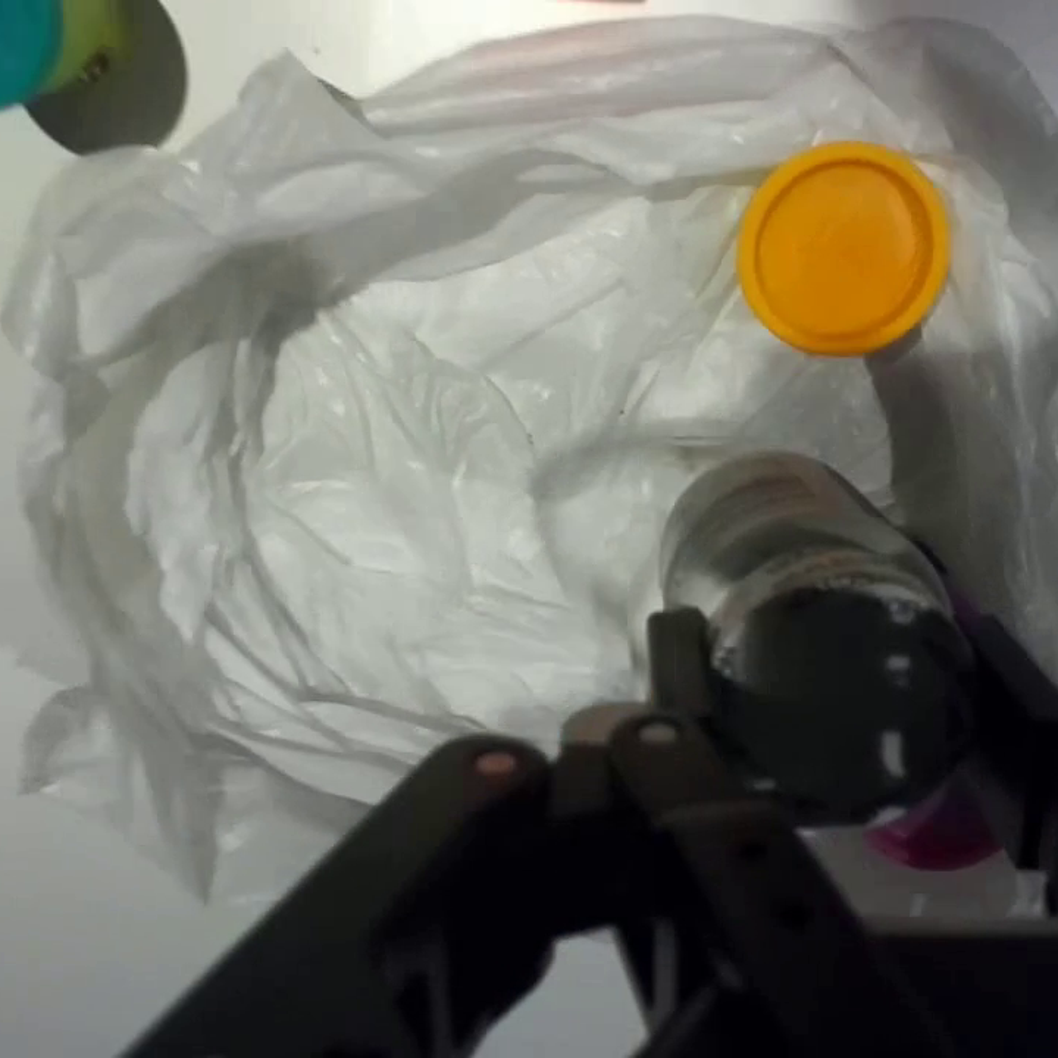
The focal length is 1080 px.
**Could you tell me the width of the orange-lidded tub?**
About 0.051 meters

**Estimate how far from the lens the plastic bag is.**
About 0.340 meters

